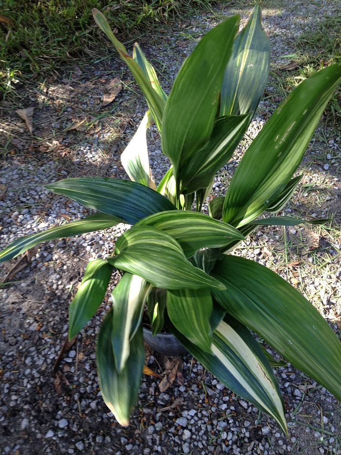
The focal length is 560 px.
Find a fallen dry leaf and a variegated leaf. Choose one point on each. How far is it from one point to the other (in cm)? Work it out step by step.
Fallen dry leaf: at (169, 374), depth: about 159.4 cm
Variegated leaf: at (157, 260), depth: about 110.1 cm
Difference in the image plane: about 35.1 cm
Depth difference = 159.4 - 110.1 = 49.3 cm
Distance = sqrt(difference in the image plane^2 + depth difference^2) = sqrt(35.1^2 + 49.3^2) = 60.5 cm
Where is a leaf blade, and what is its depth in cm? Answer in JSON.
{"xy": [113, 197], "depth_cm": 124.7}
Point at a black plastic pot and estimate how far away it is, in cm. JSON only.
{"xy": [164, 343], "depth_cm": 145.1}
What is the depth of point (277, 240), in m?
1.93
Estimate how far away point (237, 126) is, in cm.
117.6
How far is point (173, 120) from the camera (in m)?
1.10
